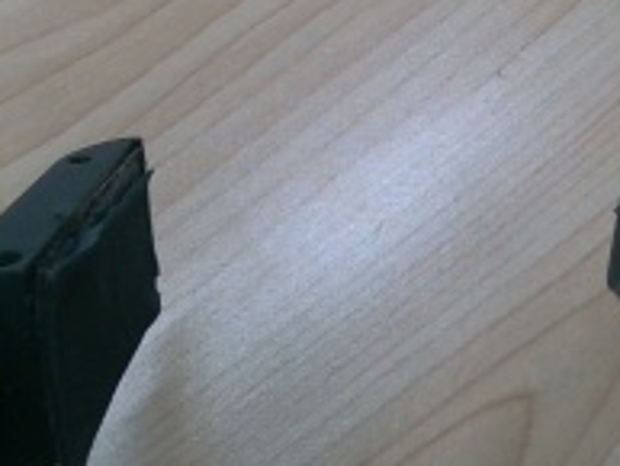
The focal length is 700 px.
In this picture, how far from the camera is point (56, 441)?
(A) 0.08 m
(B) 0.11 m
Answer: A
Estimate depth: point (377, 91).
(A) 0.15 m
(B) 0.09 m
Answer: A
How far from the camera would you say point (342, 245) is?
(A) 0.06 m
(B) 0.14 m
Answer: B
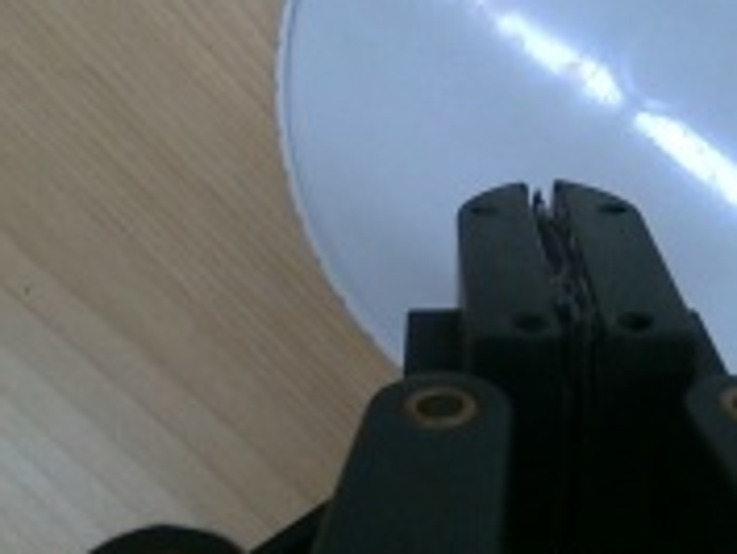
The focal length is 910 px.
In this picture, how far from the camera is point (514, 10)?
(A) 0.19 m
(B) 0.37 m
Answer: A
Estimate depth: point (35, 506).
(A) 0.23 m
(B) 0.15 m
Answer: A
How far from the camera would you say point (697, 93) is?
(A) 0.37 m
(B) 0.18 m
Answer: B
